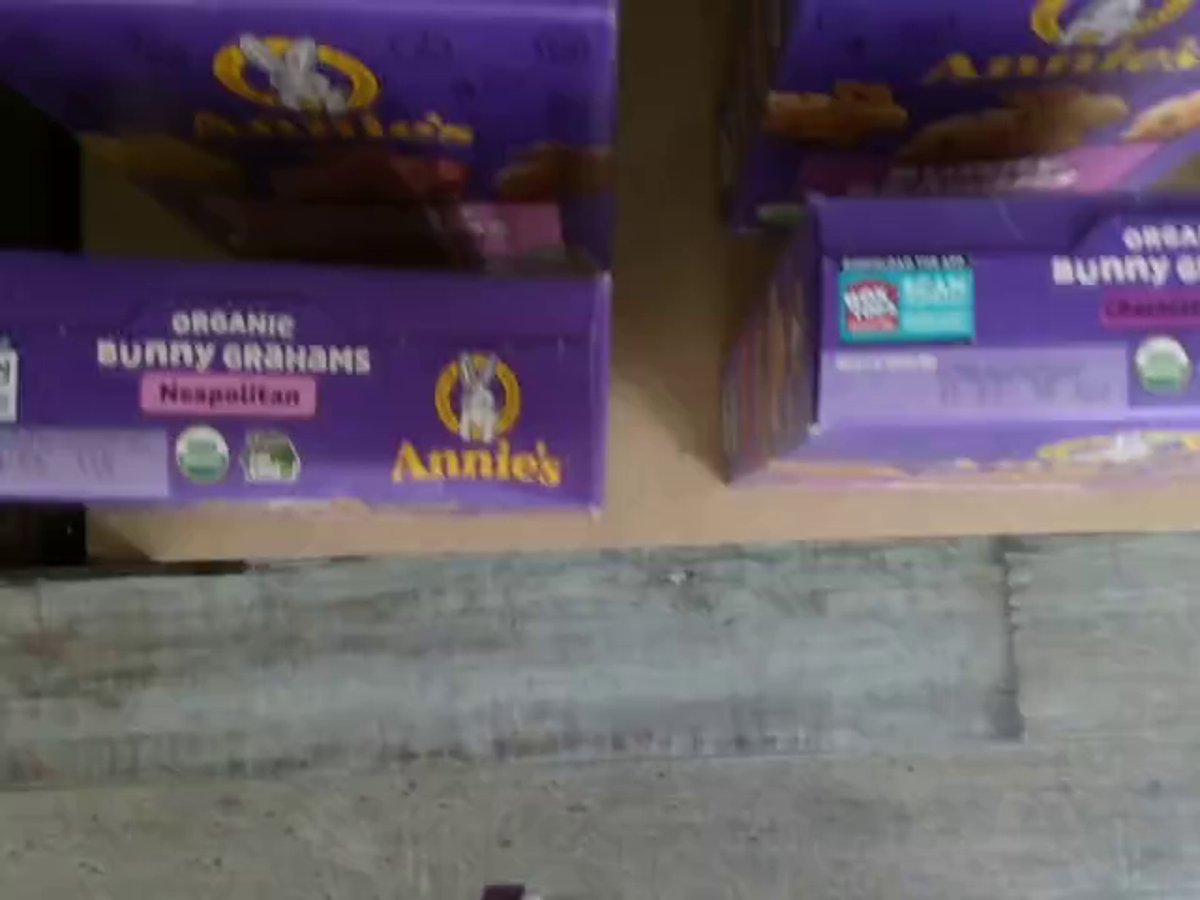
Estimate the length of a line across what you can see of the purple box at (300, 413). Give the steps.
Actual size: about 4.3 cm
Edge pixels: (297, 502), (306, 267)
Size in pixels = sqrt((306 - 297)^2 + (502 - 267)^2) = 235 px
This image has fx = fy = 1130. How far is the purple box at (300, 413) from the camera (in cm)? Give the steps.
Depth = focal length * actual size / size in pixels = 1130 * 4.3 / 235 = 20.7 cm
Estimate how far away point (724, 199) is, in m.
0.405
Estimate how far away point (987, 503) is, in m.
0.408
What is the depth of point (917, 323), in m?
0.210
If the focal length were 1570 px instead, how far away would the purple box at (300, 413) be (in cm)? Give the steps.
Depth = focal length * actual size / size in pixels = 1570 * 4.3 / 235 = 28.7 cm
